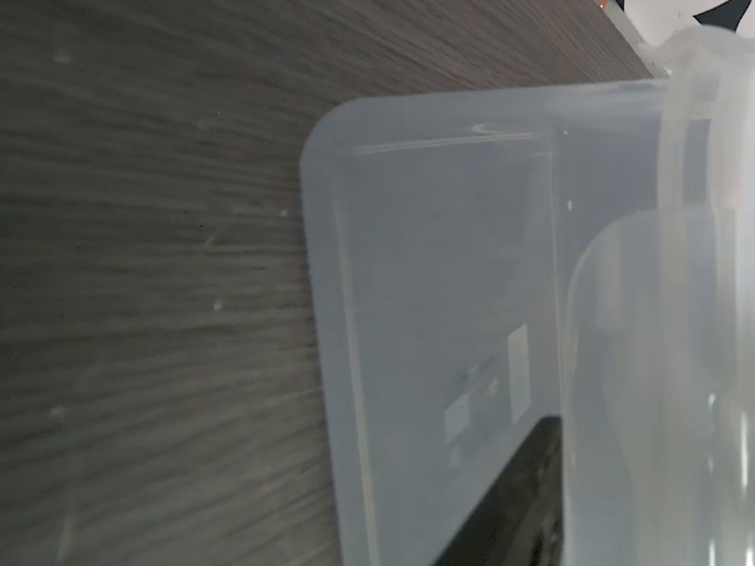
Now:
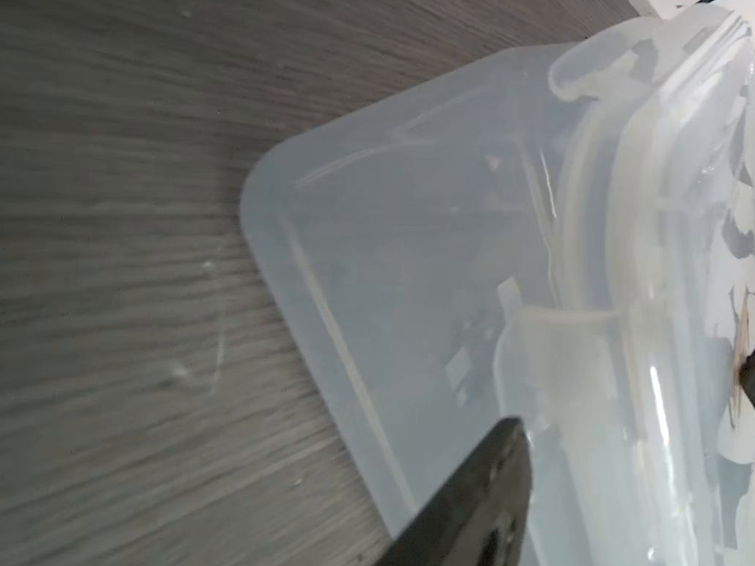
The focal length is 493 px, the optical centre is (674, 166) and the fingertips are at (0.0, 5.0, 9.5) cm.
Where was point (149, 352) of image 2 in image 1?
out of view
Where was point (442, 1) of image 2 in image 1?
[427, 47]
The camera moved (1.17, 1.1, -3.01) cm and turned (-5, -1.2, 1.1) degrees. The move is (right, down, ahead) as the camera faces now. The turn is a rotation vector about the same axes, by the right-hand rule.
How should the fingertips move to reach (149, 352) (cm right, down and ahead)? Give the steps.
In image 1: out of view, so can't triangulate
Depth by eye ≈ 10.3 cm
Right of the camera ≈ -11.0 cm
Down from the camera ≈ 3.7 cm
Offset = (right, down, depth) - fingertips = (-11.0, 3.7, 10.3) - (0.0, 5.0, 9.5) = (-11.0, -1.3, 0.8) cm
Between the fingers? no
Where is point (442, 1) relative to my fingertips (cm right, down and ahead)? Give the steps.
In image 1: (427, 47)
Lens distortion: small, but non-square pixels can throw off triangulation
Depth by eye ≈ 18.6 cm
Right of the camera ≈ -8.8 cm
Down from the camera ≈ -5.9 cm
Offset = (right, down, depth) - fingertips = (-8.8, -5.9, 18.6) - (0.0, 5.0, 9.5) = (-8.8, -10.9, 9.1) cm
Between the fingers? no
